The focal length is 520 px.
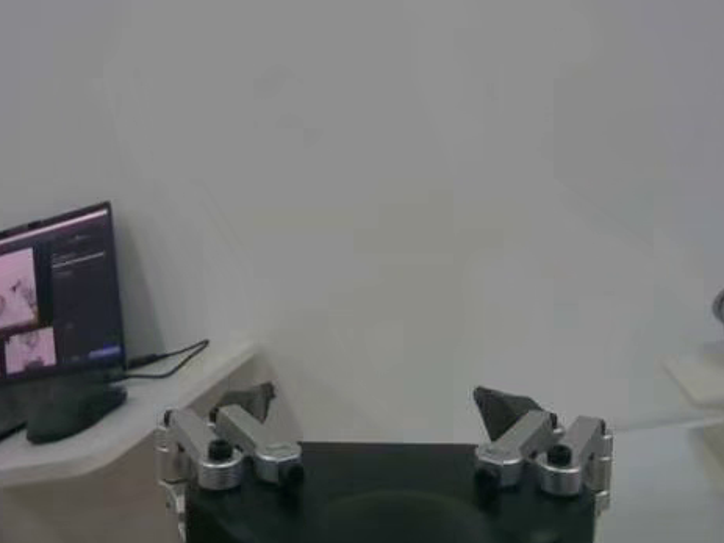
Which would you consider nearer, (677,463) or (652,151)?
(677,463)

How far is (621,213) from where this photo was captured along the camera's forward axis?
25.50 inches

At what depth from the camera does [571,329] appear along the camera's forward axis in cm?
67.7

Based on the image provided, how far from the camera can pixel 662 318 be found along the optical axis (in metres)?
0.649

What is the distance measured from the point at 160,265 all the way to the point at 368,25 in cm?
47.5

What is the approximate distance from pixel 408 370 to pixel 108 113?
0.612 m

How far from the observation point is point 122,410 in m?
0.547

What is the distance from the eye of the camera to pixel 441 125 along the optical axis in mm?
688

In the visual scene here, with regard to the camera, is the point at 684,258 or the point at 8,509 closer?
the point at 684,258

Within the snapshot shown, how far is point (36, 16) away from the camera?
2.661 feet

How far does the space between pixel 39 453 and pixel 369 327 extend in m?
0.420

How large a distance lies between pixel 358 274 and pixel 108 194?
0.431 metres

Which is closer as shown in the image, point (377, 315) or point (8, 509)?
point (377, 315)

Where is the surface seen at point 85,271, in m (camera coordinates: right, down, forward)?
(-0.423, 0.000, 0.777)

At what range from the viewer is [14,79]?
835 millimetres

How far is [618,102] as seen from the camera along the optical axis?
2.082 feet

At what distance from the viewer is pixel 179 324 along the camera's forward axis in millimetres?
811

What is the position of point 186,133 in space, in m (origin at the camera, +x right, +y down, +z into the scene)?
(-0.267, -0.209, 0.775)

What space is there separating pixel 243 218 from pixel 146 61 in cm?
28.6

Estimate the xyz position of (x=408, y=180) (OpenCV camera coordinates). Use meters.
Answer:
(0.064, -0.124, 0.705)

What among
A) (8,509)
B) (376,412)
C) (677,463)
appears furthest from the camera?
(8,509)

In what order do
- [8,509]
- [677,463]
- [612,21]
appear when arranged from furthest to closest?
[8,509] → [612,21] → [677,463]

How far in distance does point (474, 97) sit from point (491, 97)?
0.022 m
